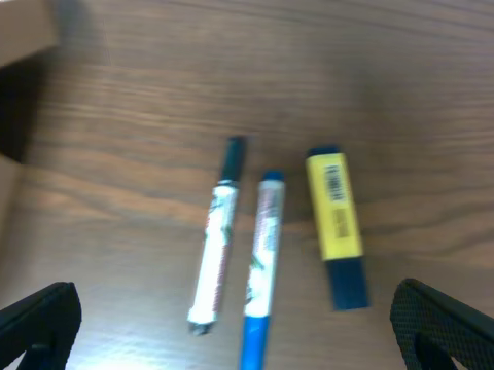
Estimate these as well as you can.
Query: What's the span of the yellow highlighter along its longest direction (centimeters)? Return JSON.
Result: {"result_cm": 11.3}
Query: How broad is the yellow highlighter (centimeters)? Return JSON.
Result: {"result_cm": 2.7}
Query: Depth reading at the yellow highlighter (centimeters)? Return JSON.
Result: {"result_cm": 22.8}
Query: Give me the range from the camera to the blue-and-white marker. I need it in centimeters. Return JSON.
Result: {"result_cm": 24.0}
